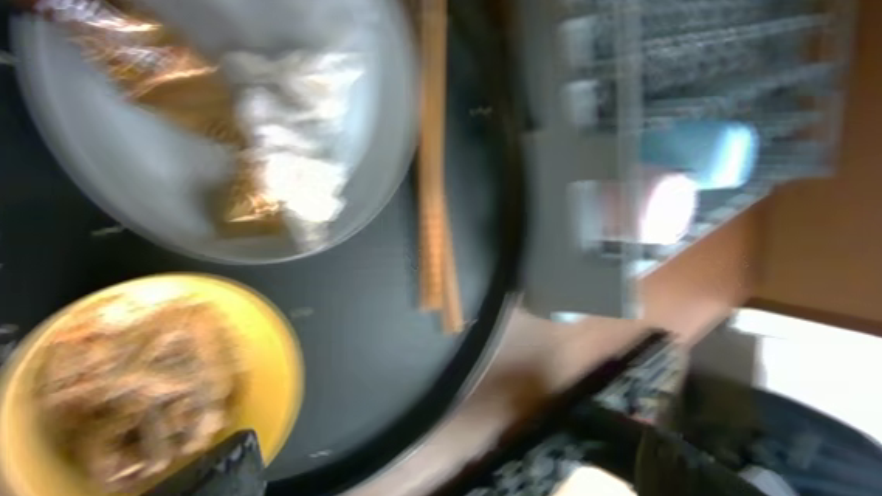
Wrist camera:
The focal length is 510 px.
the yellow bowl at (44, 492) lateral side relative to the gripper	left
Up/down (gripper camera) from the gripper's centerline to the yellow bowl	down
